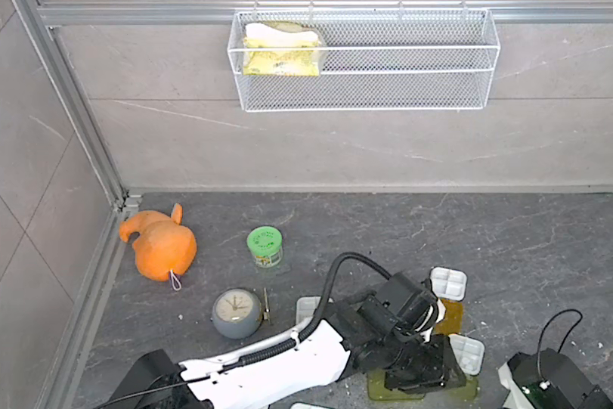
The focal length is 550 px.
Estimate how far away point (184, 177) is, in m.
1.24
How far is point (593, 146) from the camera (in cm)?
118.5
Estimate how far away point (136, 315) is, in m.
1.03
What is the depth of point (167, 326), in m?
1.02
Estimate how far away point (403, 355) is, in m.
0.70
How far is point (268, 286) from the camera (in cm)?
107.1
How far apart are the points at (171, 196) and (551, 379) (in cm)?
92.4
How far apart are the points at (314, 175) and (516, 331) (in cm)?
54.9
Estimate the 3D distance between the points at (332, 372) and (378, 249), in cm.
55.5
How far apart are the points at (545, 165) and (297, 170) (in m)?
0.55
